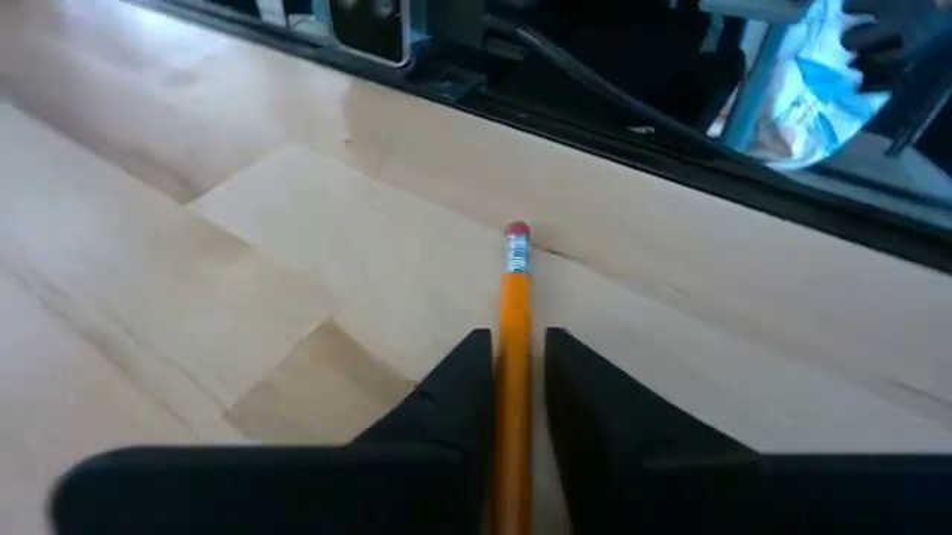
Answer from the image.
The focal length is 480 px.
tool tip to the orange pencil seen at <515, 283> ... 1.8 centimeters.
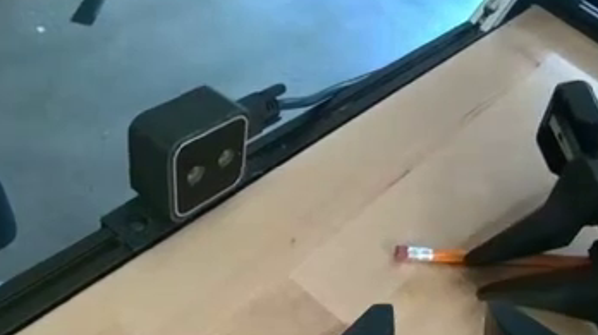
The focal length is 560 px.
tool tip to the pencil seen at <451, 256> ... 19.5 centimeters.
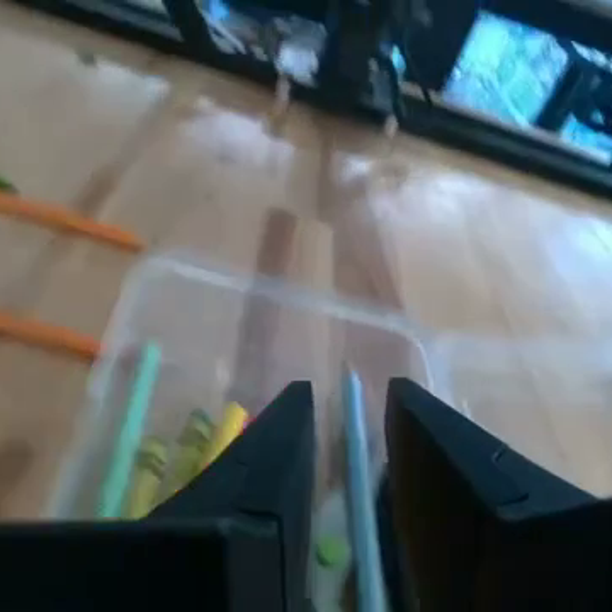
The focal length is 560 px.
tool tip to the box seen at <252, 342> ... 14.7 centimeters.
